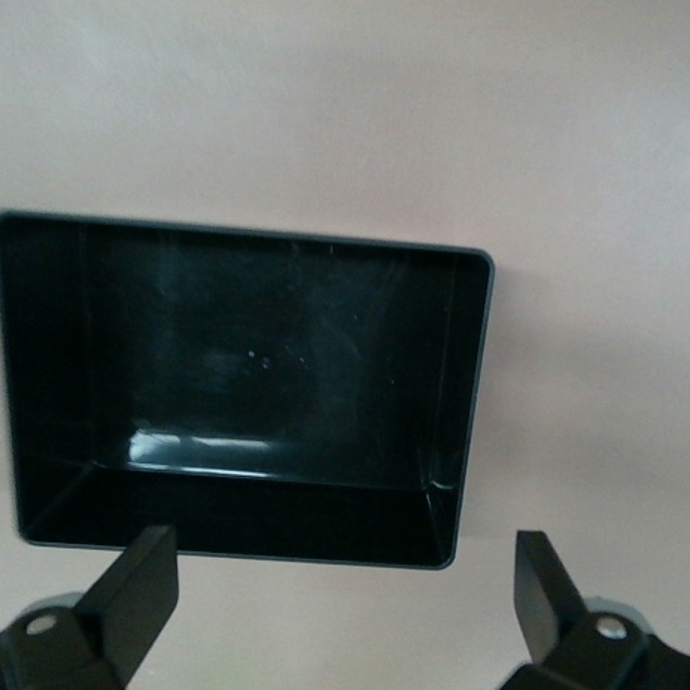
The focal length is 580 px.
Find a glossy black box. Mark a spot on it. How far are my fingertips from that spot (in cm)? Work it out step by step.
Where the fingertips would meet: pixel (351, 544), depth ≈ 16.4 cm
Glossy black box: pixel (468, 392), depth ≈ 41.1 cm
Ahead = object depth − fingertip depth = 41.1 − 16.4 = 24.7 cm
Right of the fingertips ≈ 6.7 cm
Down from the fingertips ≈ -1.8 cm
Straight-line distance = √(ahead² + right² + down²) = √(24.7² + 6.7² + (-1.8)²) = 25.7 cm
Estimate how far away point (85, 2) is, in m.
0.416
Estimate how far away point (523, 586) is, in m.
0.139
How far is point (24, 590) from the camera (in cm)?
54.5
